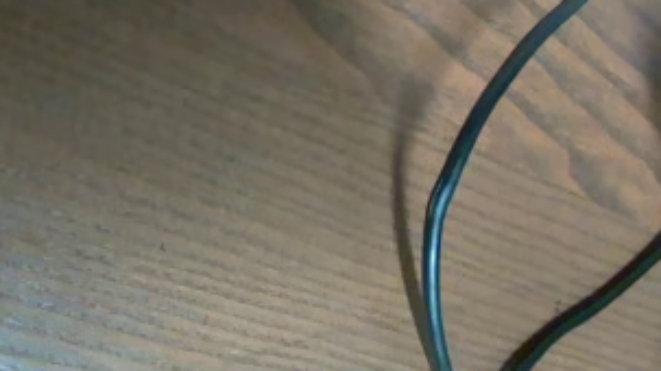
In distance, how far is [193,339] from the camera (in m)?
0.168

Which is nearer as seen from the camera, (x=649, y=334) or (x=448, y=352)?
(x=448, y=352)

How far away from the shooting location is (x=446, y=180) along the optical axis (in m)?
0.203

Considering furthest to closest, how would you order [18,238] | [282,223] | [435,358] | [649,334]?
[649,334]
[435,358]
[282,223]
[18,238]

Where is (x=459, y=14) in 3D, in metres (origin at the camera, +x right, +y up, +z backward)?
(0.035, 0.048, -0.204)

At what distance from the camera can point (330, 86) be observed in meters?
0.183

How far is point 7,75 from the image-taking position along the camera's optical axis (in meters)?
0.139

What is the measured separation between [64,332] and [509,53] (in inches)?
5.79

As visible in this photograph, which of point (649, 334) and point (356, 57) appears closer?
point (356, 57)

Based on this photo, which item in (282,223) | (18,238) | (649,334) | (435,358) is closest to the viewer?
(18,238)

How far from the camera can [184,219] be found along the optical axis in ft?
0.537

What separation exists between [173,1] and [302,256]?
0.070 m

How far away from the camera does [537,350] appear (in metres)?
0.233

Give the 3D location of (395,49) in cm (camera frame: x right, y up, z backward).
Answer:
(1.7, 3.6, -19.3)

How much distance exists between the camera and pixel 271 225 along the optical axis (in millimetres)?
177

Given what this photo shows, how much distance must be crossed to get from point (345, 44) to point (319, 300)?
0.067m

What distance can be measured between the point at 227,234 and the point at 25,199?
48 millimetres

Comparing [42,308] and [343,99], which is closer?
[42,308]

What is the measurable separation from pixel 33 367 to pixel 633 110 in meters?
0.205

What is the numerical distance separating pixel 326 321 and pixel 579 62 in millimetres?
118

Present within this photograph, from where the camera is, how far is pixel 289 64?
17.6 cm

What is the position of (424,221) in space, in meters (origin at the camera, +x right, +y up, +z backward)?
(0.026, -0.010, -0.204)

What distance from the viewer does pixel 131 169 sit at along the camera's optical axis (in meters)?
0.156
